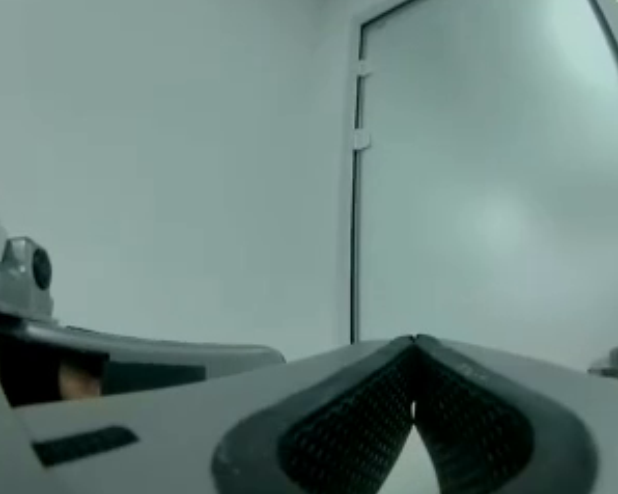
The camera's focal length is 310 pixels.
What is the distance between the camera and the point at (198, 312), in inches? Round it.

Estimated at 40 in.

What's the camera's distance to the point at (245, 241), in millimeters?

1150 mm or so.

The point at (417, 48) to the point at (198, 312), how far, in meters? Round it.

It comes to 1.18 m.

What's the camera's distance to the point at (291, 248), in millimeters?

It's about 1265 mm away.

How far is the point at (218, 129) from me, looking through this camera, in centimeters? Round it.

That's 110 cm.

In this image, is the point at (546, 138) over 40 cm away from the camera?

yes

